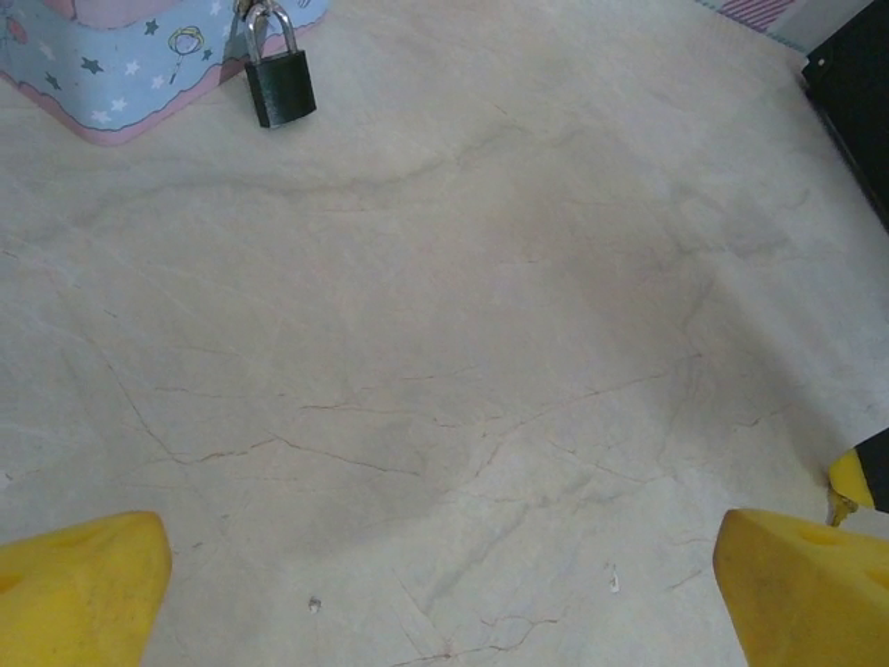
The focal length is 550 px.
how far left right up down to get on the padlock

73mm left / 70mm up

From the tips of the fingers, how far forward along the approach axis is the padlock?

209mm

